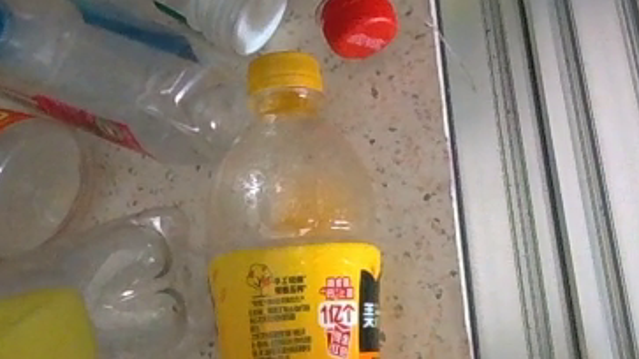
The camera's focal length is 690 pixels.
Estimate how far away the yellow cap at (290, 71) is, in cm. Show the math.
Physical size ≈ 2.8 cm
Endpoints: (249, 73), (321, 70)
Apparent size = √((321 − 249)² + (73 − 70)²) = 72 px
Distance = focal length × physical size ÷ apparent size = 690 × 2.8 ÷ 72 = 26.8 cm
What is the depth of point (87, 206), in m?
0.312
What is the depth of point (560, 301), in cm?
26.5
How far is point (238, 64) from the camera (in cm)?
32.1
